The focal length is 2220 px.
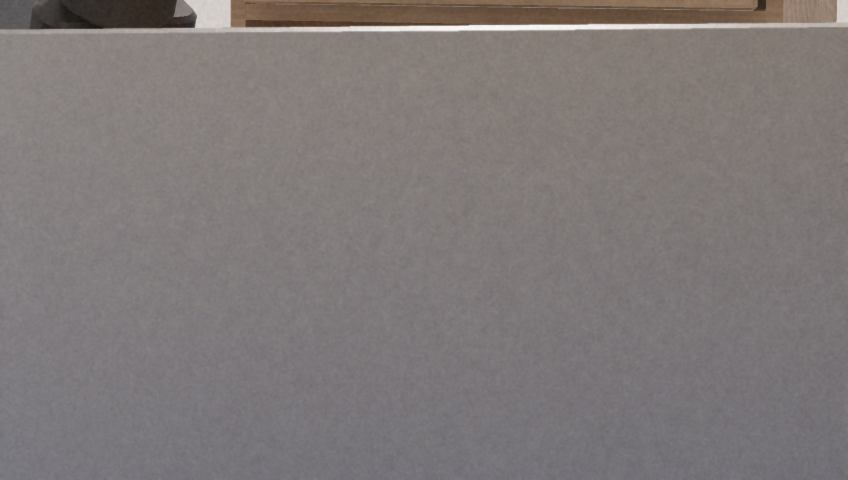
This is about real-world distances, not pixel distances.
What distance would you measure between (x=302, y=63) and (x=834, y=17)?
737 mm

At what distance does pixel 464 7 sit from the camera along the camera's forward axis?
3.790 ft

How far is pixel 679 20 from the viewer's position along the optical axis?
1.12 meters

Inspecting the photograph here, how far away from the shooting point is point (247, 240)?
1.895ft

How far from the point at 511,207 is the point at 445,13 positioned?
0.59 m

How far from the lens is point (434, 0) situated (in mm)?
1147

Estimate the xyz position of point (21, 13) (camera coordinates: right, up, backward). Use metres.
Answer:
(-0.503, 0.283, -2.777)

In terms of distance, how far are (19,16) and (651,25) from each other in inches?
89.26

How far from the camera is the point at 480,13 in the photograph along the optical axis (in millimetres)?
1153

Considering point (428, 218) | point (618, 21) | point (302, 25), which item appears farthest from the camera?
point (302, 25)

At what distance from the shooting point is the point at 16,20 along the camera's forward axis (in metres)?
2.78

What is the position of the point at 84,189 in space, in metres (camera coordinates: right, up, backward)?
(-0.087, 0.013, -0.572)

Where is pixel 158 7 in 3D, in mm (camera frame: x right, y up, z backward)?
(-159, 139, -1332)

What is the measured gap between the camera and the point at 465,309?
58.6cm

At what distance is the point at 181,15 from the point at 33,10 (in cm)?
9.1

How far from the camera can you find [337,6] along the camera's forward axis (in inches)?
46.39

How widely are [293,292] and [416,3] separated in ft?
1.93

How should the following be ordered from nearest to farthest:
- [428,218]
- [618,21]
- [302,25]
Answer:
[428,218] → [618,21] → [302,25]

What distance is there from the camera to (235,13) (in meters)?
1.20

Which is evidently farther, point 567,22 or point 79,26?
point 79,26

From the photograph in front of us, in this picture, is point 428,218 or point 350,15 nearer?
point 428,218

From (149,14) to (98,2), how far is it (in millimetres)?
31

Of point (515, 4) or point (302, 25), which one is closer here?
point (515, 4)
